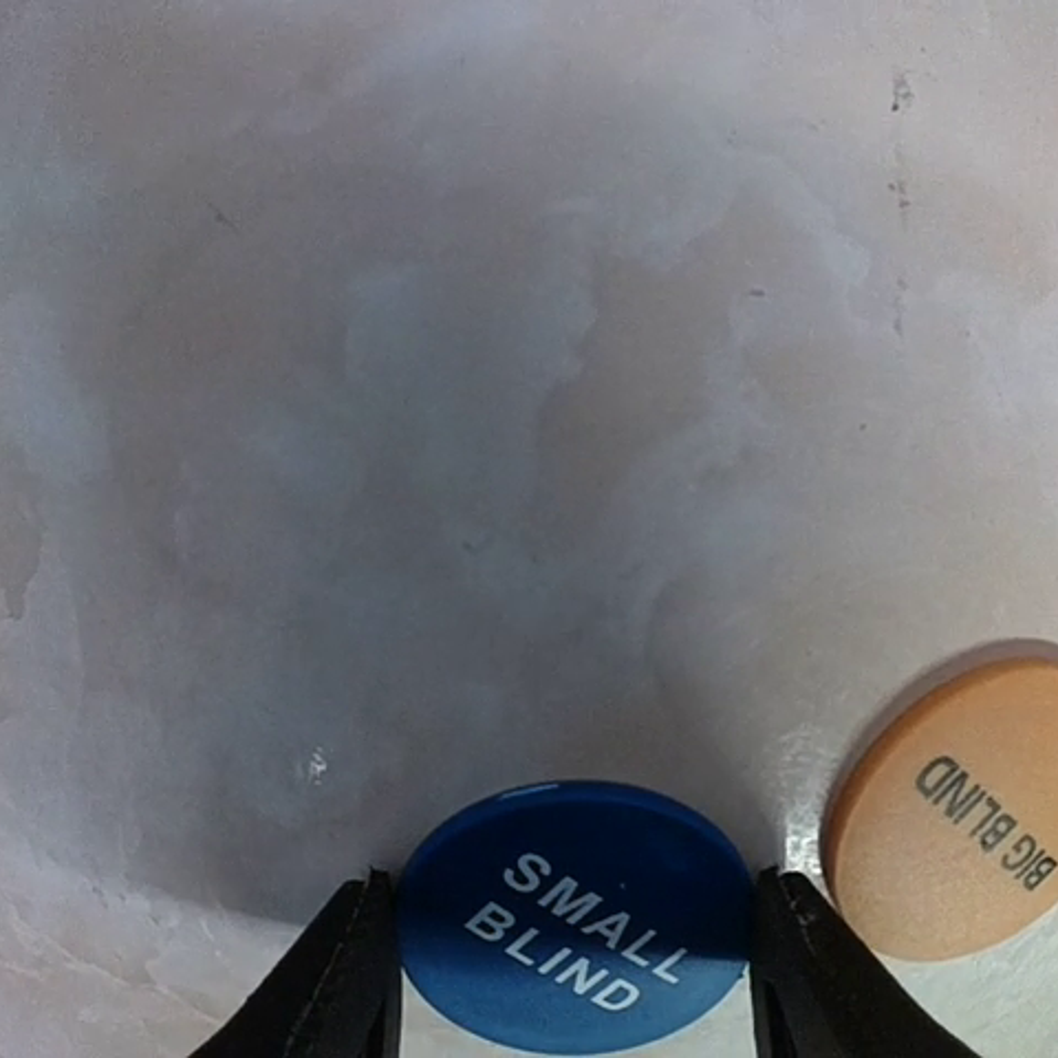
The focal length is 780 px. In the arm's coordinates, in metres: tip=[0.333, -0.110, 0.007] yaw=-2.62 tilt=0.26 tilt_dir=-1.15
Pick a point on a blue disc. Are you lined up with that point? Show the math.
Blue disc: pixel (576, 913)
Going straight down, the gripper lands at: (571, 915)
Offset right in the image ≈ 0.001 m
Offset up in the image ≈ 0.003 m
Image right, in the arm's axes = (cos(yaw), sin(yaw)) = (cos(-2.62), sin(-2.62)) = (-0.867, -0.498)
Image up, in the arm's axes = (-sin(yaw), cos(yaw)) = (0.498, -0.867)
Move = offset right × image right + offset up × image up = 0.001 × (-0.867, -0.498) + 0.003 × (0.498, -0.867) = (0.001, -0.003) m
New position = tip + move = (0.333, -0.110) + (0.001, -0.003) = (0.334, -0.113) m
Distance to move = √(0.001² + (-0.003)²) = 0.003 m
Lined up (within 0.02 m)? 0.003 < 0.02, so yes
